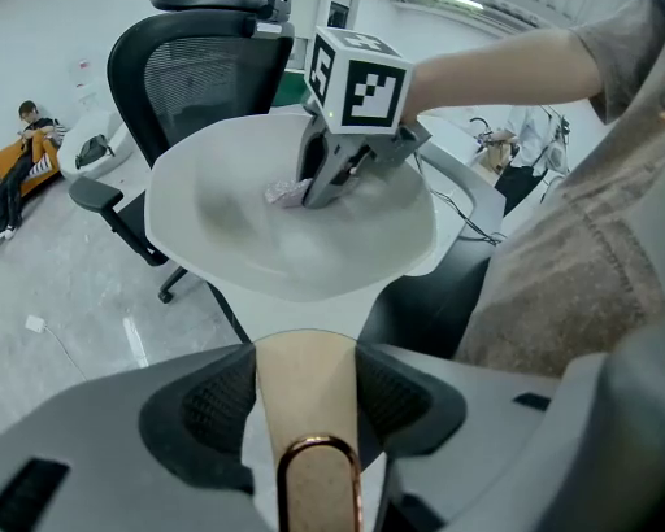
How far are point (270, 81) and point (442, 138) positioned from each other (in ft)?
4.106

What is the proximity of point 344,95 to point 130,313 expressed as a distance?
4.258 ft

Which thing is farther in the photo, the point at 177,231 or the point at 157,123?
the point at 157,123

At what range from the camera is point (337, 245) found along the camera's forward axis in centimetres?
23.5

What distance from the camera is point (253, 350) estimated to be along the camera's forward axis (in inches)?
3.33

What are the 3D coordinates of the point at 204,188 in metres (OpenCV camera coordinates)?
(-0.155, -0.094, 0.197)

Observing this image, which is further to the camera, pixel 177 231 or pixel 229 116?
pixel 229 116

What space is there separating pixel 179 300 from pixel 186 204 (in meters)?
0.962

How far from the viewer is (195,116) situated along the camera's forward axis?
241 mm

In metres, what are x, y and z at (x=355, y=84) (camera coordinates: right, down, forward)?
(0.021, -0.129, 0.108)

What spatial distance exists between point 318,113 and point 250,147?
14.1cm

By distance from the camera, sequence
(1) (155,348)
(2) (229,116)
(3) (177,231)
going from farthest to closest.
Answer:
(1) (155,348) → (2) (229,116) → (3) (177,231)

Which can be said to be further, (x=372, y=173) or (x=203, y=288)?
(x=203, y=288)

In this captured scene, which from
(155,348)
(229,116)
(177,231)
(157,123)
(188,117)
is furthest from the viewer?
(155,348)

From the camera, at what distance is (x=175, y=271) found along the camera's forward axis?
2.684 ft

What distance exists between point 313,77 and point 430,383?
0.223 metres

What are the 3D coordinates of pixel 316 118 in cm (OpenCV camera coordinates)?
(-1.5, -17.5, 19.6)

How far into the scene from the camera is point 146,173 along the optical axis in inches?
47.66

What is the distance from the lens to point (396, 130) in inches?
6.47

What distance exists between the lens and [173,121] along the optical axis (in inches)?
7.92

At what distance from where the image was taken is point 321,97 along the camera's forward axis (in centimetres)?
13.2

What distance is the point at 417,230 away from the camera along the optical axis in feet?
0.665

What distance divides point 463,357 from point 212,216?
36.4 centimetres
